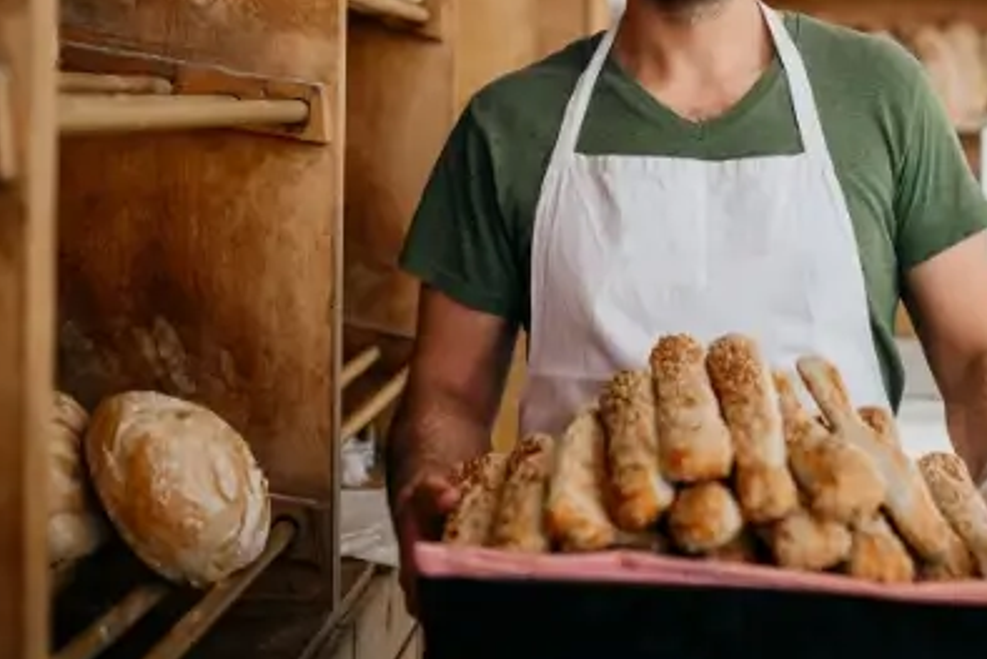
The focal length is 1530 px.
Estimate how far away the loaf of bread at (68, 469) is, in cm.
135.7
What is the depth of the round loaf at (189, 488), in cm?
136.4
